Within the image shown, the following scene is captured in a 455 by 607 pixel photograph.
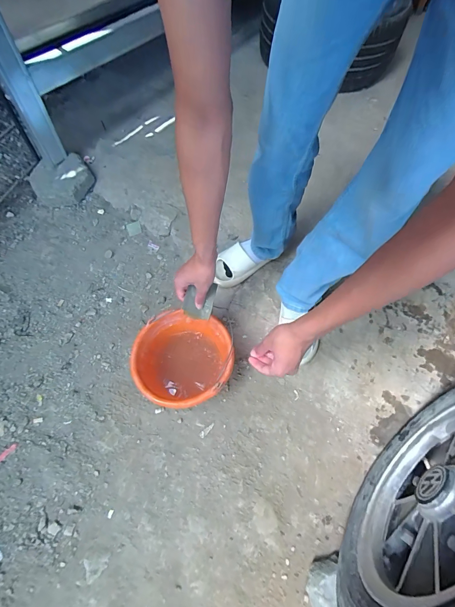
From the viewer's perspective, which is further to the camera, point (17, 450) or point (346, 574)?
point (17, 450)

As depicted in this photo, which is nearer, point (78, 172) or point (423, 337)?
point (423, 337)

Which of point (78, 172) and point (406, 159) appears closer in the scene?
point (406, 159)

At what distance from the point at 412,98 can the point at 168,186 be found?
2.844 feet

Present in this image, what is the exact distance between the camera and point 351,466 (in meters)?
0.824

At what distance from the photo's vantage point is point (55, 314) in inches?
38.49

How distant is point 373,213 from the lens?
1.665ft

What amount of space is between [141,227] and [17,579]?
0.963m

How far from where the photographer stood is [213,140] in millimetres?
414

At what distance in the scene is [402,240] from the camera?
12.98 inches

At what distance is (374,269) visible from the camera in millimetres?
355

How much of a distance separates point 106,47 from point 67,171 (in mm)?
437

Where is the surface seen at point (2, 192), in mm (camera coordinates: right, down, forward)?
(-789, -388, 1122)

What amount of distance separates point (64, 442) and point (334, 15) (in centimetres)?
100.3

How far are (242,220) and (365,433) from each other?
751 millimetres

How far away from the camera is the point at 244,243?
0.971 meters

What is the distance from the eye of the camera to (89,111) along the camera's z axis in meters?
1.250

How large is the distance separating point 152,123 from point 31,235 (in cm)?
63.7

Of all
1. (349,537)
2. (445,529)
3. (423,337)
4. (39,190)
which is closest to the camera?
(445,529)

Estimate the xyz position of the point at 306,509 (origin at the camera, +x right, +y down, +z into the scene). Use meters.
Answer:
(0.192, 0.500, 0.775)

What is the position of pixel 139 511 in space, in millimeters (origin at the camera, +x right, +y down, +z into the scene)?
(-207, 490, 753)

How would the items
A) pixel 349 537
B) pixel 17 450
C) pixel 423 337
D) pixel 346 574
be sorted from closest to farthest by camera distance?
pixel 346 574 → pixel 349 537 → pixel 17 450 → pixel 423 337

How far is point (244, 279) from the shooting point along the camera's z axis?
38.91 inches
